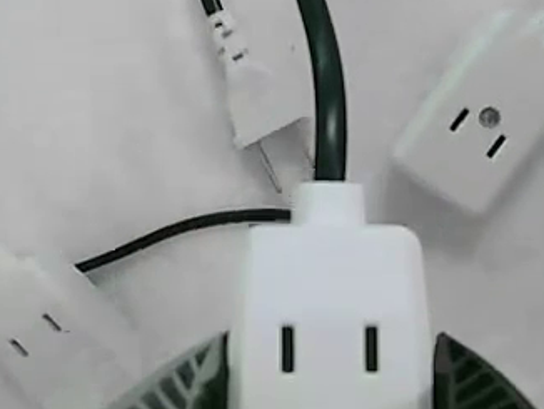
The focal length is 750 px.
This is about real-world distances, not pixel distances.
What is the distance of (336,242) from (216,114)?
0.395 feet

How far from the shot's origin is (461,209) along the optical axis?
200 mm

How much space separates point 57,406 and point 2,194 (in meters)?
0.068

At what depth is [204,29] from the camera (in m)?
0.227

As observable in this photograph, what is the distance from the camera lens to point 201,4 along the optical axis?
0.745ft

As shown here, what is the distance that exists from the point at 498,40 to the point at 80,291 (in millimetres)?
136

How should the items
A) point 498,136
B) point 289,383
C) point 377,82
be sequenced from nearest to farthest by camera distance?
point 289,383, point 498,136, point 377,82

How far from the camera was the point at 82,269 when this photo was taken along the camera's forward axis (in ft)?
0.760

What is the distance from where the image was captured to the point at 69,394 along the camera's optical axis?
215mm

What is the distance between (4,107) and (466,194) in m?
0.142

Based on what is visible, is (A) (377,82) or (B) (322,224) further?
(A) (377,82)

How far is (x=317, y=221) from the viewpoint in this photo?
11.8 cm

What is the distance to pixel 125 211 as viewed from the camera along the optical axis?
23.2 centimetres

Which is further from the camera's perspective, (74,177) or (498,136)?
(74,177)

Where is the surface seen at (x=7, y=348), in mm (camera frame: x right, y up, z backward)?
(-74, -40, -214)

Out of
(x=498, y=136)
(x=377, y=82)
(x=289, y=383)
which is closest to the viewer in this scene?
(x=289, y=383)

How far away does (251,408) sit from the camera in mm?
109

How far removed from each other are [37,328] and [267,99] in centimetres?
9.1

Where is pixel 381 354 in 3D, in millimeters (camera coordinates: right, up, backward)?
(16, -22, -109)

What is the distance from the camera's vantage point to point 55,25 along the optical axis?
0.234 meters

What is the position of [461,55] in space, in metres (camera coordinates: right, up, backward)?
(0.050, 0.039, -0.198)

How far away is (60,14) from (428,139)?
118 millimetres
